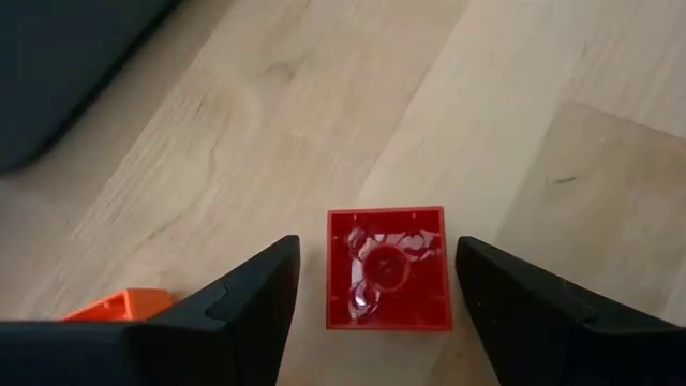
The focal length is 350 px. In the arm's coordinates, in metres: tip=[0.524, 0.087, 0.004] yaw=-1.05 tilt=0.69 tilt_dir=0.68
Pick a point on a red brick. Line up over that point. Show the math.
Red brick: pixel (387, 267)
Where the gripper would land: (378, 256)
Gap right in the picture ~ 0.003 m
Gap up in the picture ~ -0.005 m
Picture right, in the arm's axes = (cos(yaw), sin(yaw)) = (cos(-1.05), sin(-1.05)) = (0.498, -0.867)
Picture up, in the arm's axes = (-sin(yaw), cos(yaw)) = (0.867, 0.498)
Move = gap right * picture right + gap up * picture up = 0.003 * (0.498, -0.867) + (-0.005) * (0.867, 0.498) = (-0.003, -0.005) m
Target = tip + move = (0.524, 0.087) + (-0.003, -0.005) = (0.521, 0.082) m
Distance to move = sqrt((-0.003)**2 + (-0.005)**2) = 0.006 m
Lined up to begin with (within 0.02 m)? 0.006 < 0.02, so yes
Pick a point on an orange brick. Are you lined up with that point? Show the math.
Orange brick: pixel (118, 307)
Where the gripper would land: (378, 256)
Gap right in the picture ~ -0.076 m
Gap up in the picture ~ -0.015 m
Picture right, in the arm's axes = (cos(yaw), sin(yaw)) = (cos(-1.05), sin(-1.05)) = (0.498, -0.867)
Picture up, in the arm's axes = (-sin(yaw), cos(yaw)) = (0.867, 0.498)
Move = gap right * picture right + gap up * picture up = -0.076 * (0.498, -0.867) + (-0.015) * (0.867, 0.498) = (-0.051, 0.058) m
Target = tip + move = (0.524, 0.087) + (-0.051, 0.058) = (0.473, 0.145) m
Distance to move = sqrt((-0.051)**2 + 0.058**2) = 0.077 m
Lined up (within 0.02 m)? 0.077 >= 0.02, so no
